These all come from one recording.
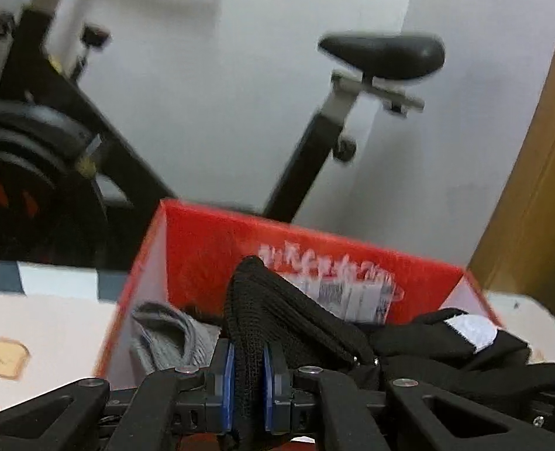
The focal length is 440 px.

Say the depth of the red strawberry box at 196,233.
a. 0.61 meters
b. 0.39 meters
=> b. 0.39 meters
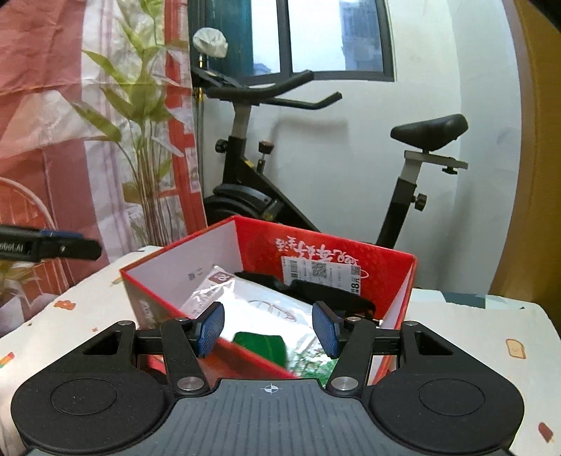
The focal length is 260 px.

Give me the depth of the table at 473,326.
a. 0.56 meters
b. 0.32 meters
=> b. 0.32 meters
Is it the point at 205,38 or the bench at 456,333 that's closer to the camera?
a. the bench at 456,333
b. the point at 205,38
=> a. the bench at 456,333
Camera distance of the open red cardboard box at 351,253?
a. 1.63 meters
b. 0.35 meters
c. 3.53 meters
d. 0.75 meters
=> b. 0.35 meters
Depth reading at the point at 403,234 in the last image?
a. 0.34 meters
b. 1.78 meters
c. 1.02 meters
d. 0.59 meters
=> c. 1.02 meters
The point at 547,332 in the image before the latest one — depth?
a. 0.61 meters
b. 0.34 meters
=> a. 0.61 meters
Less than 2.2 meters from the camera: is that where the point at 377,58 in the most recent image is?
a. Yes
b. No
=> a. Yes
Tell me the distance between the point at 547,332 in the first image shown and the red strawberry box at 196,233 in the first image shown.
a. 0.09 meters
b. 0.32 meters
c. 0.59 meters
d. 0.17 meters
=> c. 0.59 meters
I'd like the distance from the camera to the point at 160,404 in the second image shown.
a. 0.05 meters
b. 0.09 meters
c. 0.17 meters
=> a. 0.05 meters
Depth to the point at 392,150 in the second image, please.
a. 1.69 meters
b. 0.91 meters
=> b. 0.91 meters
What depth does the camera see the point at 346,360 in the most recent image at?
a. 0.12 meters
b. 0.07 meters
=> b. 0.07 meters
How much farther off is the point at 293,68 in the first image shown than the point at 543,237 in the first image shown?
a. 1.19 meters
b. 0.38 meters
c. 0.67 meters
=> b. 0.38 meters
